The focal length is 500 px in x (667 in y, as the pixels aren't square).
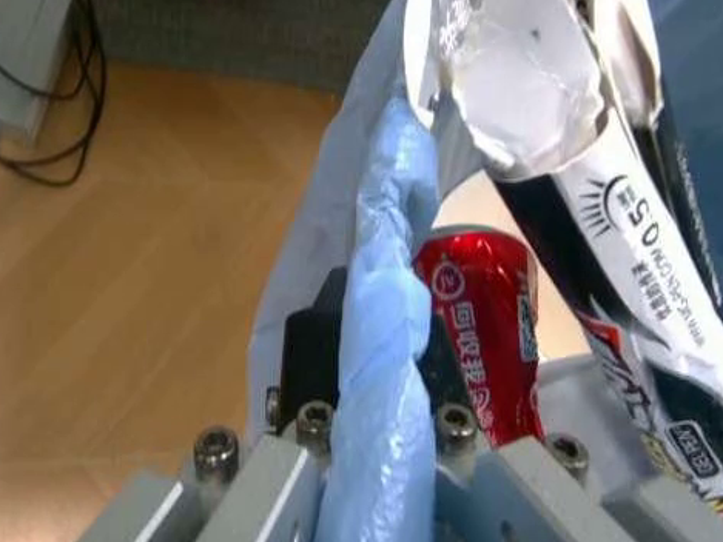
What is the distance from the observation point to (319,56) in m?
1.077

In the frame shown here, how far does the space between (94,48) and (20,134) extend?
0.693 feet

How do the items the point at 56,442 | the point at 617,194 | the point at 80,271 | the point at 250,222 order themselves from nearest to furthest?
the point at 617,194, the point at 56,442, the point at 80,271, the point at 250,222

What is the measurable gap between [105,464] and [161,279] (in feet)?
0.840

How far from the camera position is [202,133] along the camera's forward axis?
1007 millimetres

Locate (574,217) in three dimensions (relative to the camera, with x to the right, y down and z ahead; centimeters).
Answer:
(3.3, -0.6, 8.1)

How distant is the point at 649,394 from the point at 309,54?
1043mm

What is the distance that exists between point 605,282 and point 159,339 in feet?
2.805

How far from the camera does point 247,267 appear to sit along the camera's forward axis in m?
0.941

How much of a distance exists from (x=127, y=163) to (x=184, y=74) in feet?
0.666

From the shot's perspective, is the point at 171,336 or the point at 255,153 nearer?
the point at 171,336

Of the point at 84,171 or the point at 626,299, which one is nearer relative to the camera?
the point at 626,299

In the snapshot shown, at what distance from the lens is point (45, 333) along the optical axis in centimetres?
78.5

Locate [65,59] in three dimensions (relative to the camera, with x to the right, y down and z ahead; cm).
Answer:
(-58.2, -31.4, 95.0)

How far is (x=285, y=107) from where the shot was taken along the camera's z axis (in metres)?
1.093

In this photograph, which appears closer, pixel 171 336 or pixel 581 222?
pixel 581 222

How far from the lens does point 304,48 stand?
1.058 metres

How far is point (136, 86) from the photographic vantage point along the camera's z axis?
39.01 inches

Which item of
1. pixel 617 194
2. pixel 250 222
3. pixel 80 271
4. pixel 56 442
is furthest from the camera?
pixel 250 222

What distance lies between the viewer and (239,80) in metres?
1.076

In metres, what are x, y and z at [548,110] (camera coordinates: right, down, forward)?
(0.027, -0.017, 0.076)

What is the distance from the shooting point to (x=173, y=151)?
0.971 metres
